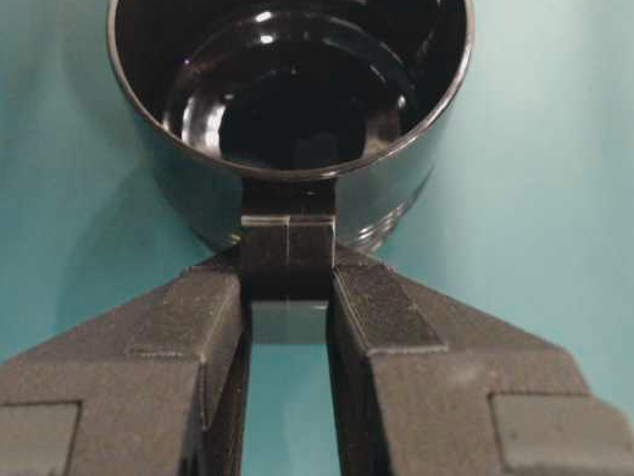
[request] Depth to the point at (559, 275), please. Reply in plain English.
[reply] I'd estimate 202 millimetres.
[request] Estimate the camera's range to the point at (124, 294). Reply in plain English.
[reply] That's 198 millimetres.
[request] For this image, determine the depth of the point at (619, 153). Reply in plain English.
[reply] The point at (619, 153) sits about 213 millimetres away.
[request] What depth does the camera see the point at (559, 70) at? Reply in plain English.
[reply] Approximately 220 millimetres.
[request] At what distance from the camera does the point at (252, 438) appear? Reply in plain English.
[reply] I'd estimate 188 millimetres.
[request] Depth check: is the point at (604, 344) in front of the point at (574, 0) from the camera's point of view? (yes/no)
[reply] Yes.
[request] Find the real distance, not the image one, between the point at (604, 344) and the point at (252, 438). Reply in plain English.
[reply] Around 91 millimetres.
